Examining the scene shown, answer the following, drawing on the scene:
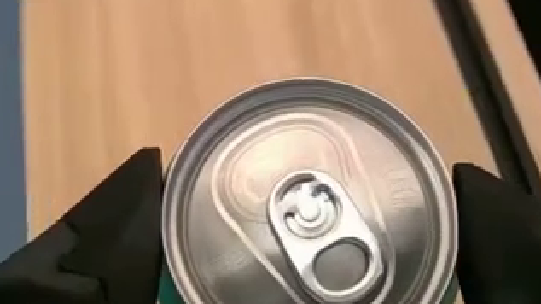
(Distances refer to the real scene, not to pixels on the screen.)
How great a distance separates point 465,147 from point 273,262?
6.40 inches

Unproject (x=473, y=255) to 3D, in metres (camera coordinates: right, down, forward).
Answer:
(0.032, 0.016, 0.089)

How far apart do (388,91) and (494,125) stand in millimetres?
47

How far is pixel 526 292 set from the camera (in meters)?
0.08

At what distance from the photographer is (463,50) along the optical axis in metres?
0.25

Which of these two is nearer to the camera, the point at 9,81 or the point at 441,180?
the point at 441,180

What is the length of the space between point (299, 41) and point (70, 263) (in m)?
0.20

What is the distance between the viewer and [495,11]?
10.20 inches

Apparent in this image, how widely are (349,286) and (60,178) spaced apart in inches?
7.26

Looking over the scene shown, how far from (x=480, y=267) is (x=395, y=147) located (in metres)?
0.02

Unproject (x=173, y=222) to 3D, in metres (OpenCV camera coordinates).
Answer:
(-0.016, 0.011, 0.091)

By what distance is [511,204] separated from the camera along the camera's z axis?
0.09 m

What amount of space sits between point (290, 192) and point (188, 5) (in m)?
0.19

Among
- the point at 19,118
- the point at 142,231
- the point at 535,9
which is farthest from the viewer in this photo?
the point at 535,9

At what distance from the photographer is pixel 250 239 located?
0.303ft

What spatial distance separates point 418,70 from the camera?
243 mm

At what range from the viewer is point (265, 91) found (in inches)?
3.95

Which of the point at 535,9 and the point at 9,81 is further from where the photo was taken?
the point at 535,9

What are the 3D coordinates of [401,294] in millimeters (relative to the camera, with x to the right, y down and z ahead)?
(20, 22, 89)

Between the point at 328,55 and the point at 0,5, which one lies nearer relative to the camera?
the point at 328,55

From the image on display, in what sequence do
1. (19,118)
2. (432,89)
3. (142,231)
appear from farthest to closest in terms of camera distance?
(19,118) > (432,89) > (142,231)

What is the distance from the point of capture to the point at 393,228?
0.304 ft

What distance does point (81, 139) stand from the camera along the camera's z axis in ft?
0.80
